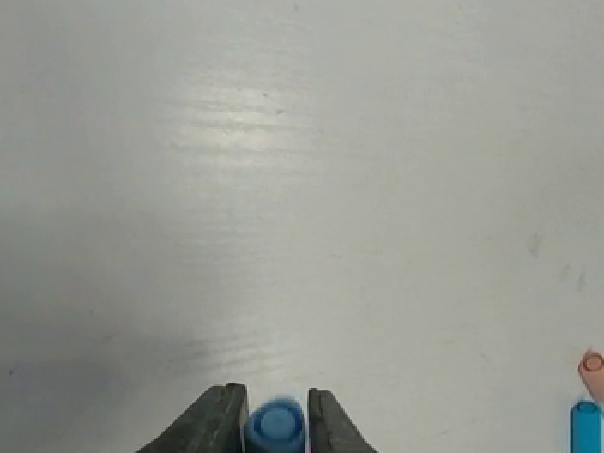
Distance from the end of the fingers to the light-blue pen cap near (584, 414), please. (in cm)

about 22.1 cm

